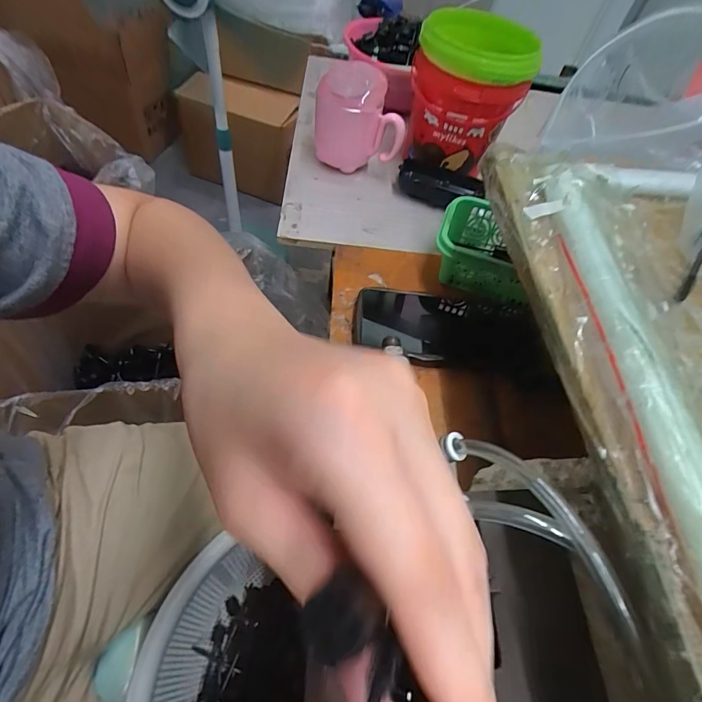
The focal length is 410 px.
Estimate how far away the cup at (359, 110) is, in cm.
49.6
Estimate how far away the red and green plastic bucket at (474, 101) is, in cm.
49.4
